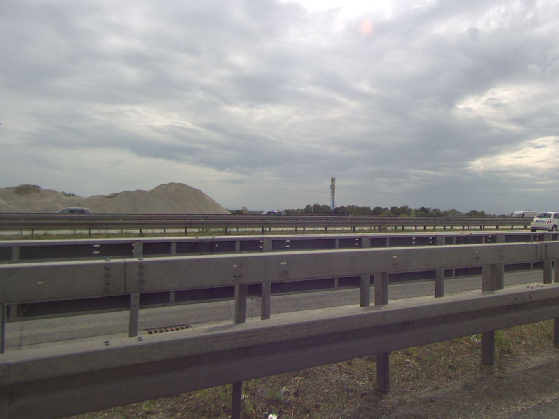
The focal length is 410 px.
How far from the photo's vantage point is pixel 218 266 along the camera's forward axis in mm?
9684

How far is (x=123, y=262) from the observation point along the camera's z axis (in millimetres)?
3920

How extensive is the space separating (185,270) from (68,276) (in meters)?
2.17

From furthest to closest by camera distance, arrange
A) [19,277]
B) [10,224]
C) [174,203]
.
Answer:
[174,203], [10,224], [19,277]

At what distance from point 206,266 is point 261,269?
1312 millimetres

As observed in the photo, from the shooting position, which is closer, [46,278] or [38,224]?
[46,278]

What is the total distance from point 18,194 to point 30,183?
3142 mm

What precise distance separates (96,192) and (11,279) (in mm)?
77597

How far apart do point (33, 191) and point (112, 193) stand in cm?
1321

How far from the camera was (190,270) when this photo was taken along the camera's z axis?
9.08 metres

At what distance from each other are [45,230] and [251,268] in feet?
46.4

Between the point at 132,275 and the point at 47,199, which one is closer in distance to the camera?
the point at 132,275

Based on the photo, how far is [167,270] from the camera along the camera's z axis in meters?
9.06

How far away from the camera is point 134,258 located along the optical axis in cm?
397

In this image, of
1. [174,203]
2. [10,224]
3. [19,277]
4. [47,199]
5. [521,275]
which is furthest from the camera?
[174,203]

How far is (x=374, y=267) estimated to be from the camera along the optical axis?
10.2 ft

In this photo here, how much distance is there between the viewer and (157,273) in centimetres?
871

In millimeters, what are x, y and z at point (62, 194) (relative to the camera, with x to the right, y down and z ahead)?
(-39980, -2775, 79878)

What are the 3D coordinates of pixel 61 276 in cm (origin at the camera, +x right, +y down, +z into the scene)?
(-418, 125, 836)

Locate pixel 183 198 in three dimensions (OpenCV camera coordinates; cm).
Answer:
(-1868, -217, 8200)

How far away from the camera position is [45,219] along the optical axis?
17331 millimetres

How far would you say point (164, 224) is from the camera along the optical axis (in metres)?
19.3

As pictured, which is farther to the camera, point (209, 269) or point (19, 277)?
point (209, 269)
